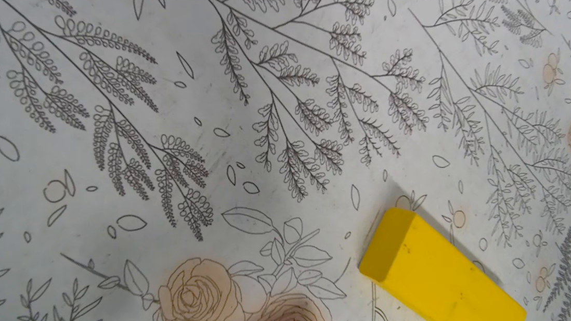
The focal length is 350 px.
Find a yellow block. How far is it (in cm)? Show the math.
Position in the image: (411, 259)
Opposite edges: (425, 318), (468, 259)
Apparent size = sqrt((468 - 425)^2 + (318 - 259)^2) = 73 px
Actual size ≈ 3.0 cm
Distance from the camera = focal length * actual size / apparent size = 350 * 3.0 / 73 = 14.4 cm
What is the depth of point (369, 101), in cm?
14.4
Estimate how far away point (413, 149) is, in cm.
15.4
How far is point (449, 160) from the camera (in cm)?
16.3
